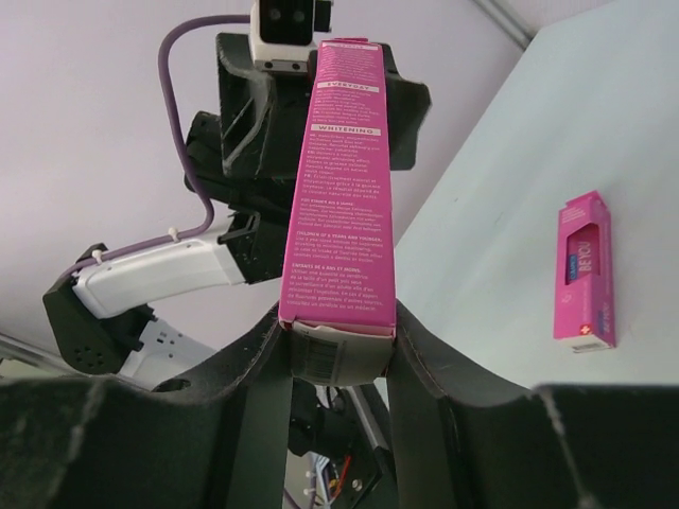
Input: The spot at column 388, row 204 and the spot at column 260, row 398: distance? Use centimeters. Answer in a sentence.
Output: I'd say 7.8 centimeters.
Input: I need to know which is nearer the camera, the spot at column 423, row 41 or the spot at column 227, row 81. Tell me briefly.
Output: the spot at column 227, row 81
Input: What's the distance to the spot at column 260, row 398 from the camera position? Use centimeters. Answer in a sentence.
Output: That's 8.3 centimeters.
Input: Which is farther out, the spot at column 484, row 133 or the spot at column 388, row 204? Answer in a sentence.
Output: The spot at column 484, row 133 is further away.
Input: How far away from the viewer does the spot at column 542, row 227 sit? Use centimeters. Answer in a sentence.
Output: I'd estimate 51.4 centimeters.
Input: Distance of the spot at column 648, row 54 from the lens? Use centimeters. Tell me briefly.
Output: Around 50.8 centimeters.
